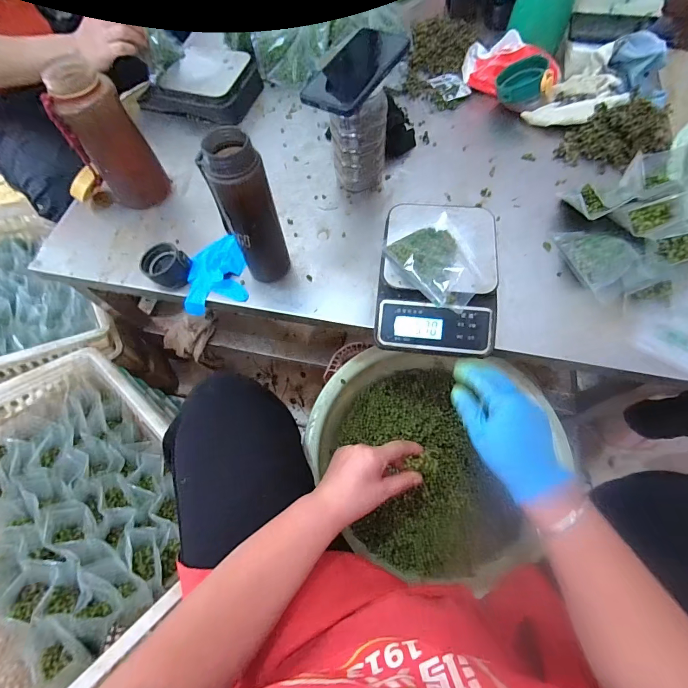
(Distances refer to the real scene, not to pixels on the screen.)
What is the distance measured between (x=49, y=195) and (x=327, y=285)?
1.872 ft

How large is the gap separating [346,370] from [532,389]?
0.294 meters

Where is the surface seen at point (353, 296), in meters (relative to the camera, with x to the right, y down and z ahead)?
(0.014, -0.068, 0.515)

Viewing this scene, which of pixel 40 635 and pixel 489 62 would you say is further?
pixel 489 62

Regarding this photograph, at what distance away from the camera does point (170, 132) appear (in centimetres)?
70.1

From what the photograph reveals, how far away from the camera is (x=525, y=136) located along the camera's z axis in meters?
0.638

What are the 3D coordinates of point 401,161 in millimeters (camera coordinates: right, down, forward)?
(101, -318, 622)

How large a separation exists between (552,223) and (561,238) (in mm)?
38

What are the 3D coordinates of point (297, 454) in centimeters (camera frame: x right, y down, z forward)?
(-6.5, 15.4, 49.9)

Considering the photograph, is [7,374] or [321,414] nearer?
[321,414]

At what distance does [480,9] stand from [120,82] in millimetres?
876

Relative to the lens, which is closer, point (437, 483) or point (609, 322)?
point (609, 322)

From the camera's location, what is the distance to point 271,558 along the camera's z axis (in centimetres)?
33.5

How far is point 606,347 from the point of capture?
46.0cm

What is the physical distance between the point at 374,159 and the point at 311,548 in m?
0.529

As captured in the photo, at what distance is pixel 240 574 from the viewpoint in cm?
33.3

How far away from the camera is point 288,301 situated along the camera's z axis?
51.4 cm

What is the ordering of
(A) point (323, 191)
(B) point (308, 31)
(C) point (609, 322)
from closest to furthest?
(C) point (609, 322) → (A) point (323, 191) → (B) point (308, 31)

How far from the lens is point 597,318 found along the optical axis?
0.470 metres

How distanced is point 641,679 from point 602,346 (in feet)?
1.100

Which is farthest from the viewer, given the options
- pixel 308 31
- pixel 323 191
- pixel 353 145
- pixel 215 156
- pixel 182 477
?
pixel 308 31

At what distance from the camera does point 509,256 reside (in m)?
0.526

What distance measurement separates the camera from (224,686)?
0.279 m
